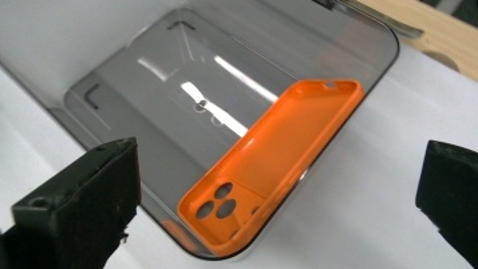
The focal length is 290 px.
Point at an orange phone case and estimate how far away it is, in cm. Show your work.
Location: (280, 151)
Opposite edges: (198, 237), (349, 81)
Span in pixels = sqrt((349 - 198)**2 + (237 - 81)**2) = 217 px
Physical span ~ 15.5 cm
Depth = focal length * physical span / span in pixels = 290 * 15.5 / 217 = 20.7 cm
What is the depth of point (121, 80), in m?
0.280
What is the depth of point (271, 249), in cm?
21.3
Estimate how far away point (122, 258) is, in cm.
21.1
